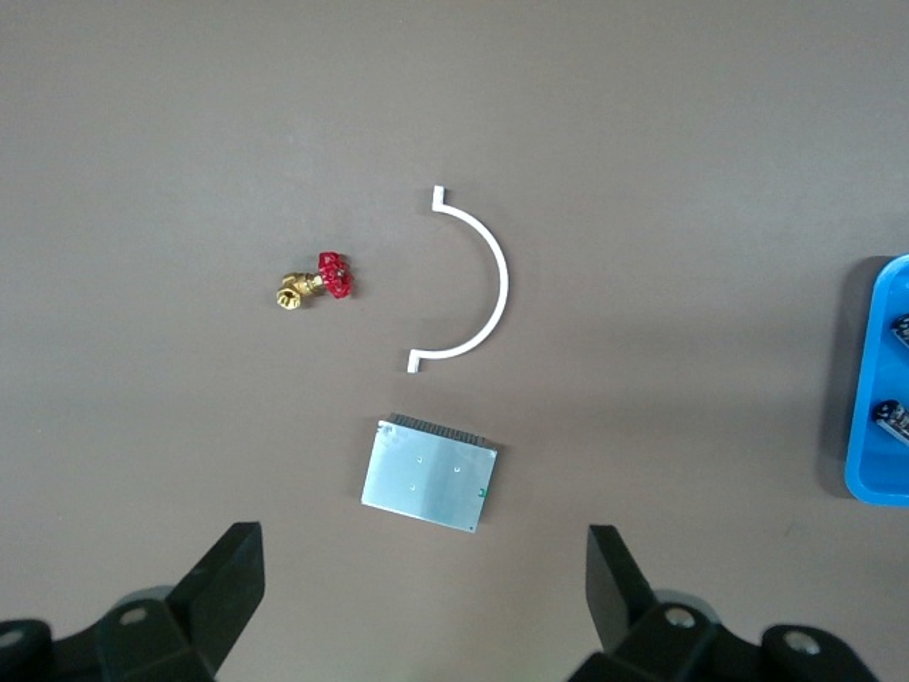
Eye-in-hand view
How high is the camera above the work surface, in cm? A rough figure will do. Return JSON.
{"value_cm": 60}
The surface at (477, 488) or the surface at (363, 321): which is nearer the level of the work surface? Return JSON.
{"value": "surface at (363, 321)"}
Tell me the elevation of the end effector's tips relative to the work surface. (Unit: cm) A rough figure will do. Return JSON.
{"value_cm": 45}
